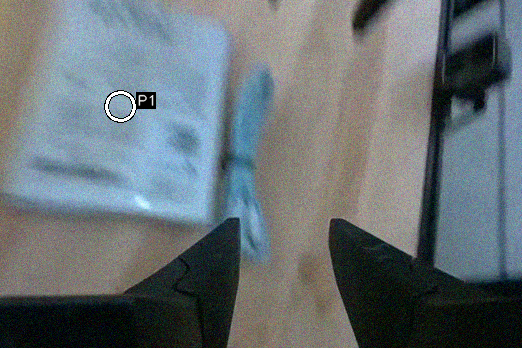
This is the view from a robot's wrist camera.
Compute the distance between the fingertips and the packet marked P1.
~9.9 centimetres.
